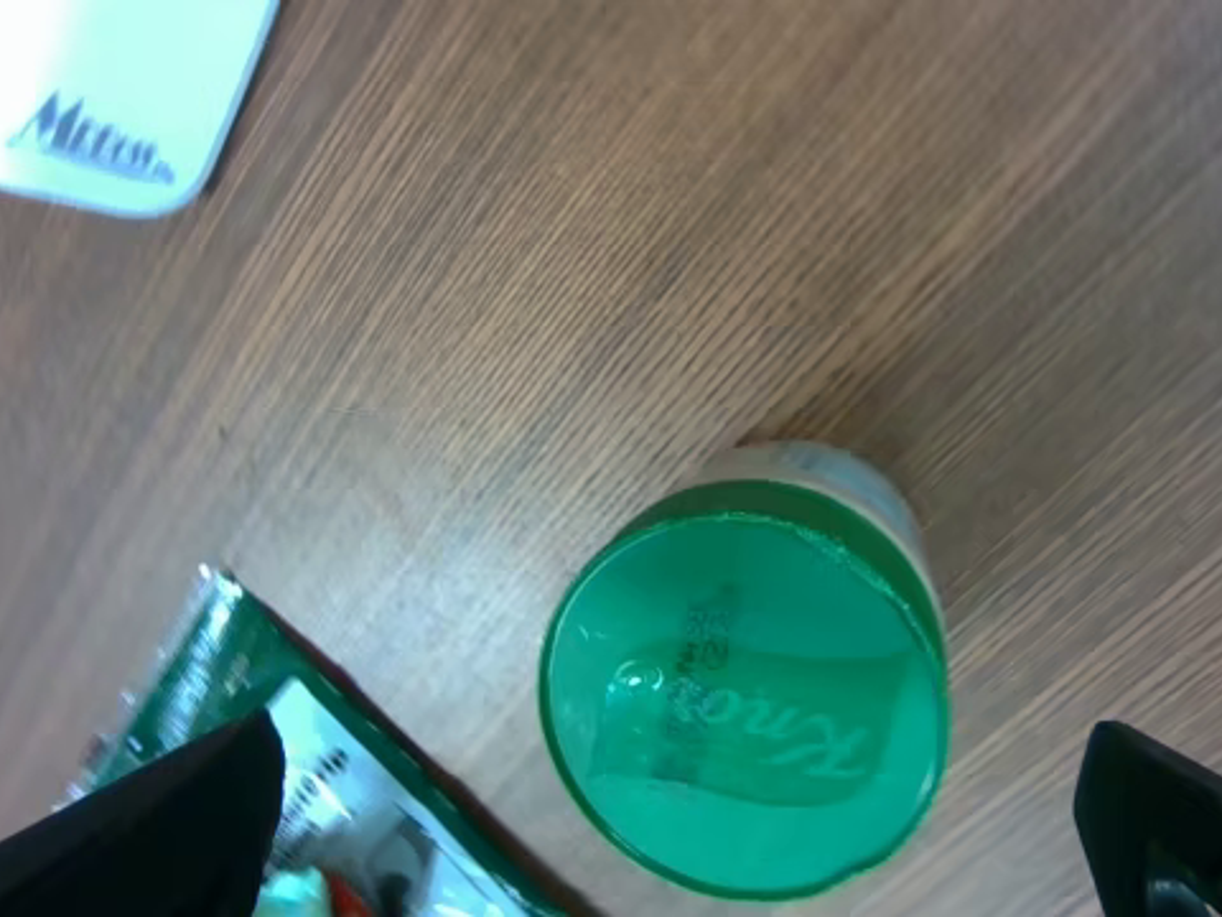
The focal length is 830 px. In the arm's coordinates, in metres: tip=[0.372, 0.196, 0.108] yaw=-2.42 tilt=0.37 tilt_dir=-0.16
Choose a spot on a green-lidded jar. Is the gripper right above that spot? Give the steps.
Green-lidded jar: pixel (747, 671)
Where the gripper would land: (727, 660)
Error right in the picture ≈ 0.003 m
Error up in the picture ≈ -0.001 m
Picture right, in the arm's axes = (cos(yaw), sin(yaw)) = (cos(-2.42), sin(-2.42)) = (-0.751, -0.661)
Picture up, in the arm's axes = (-sin(yaw), cos(yaw)) = (0.661, -0.751)
Move = error right * picture right + error up * picture up = 0.003 * (-0.751, -0.661) + (-0.001) * (0.661, -0.751) = (-0.003, -0.001) m
Target = tip + move = (0.372, 0.196) + (-0.003, -0.001) = (0.369, 0.195) m
Distance to move = sqrt((-0.003)^2 + (-0.001)^2) = 0.003 m
Lined up (within 0.02 m)? 0.003 < 0.02, so yes
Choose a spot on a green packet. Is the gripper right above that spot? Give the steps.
Green packet: pixel (385, 824)
Where the gripper would land: (727, 660)
Error right in the picture ≈ -0.114 m
Error up in the picture ≈ -0.092 m
Picture right, in the arm's axes = (cos(yaw), sin(yaw)) = (cos(-2.42), sin(-2.42)) = (-0.751, -0.661)
Picture up, in the arm's axes = (-sin(yaw), cos(yaw)) = (0.661, -0.751)
Move = error right * picture right + error up * picture up = -0.114 * (-0.751, -0.661) + (-0.092) * (0.661, -0.751) = (0.025, 0.144) m
Target = tip + move = (0.372, 0.196) + (0.025, 0.144) = (0.397, 0.340) m
Distance to move = sqrt(0.025^2 + 0.144^2) = 0.146 m
Lined up (within 0.02 m)? 0.146 >= 0.02, so no
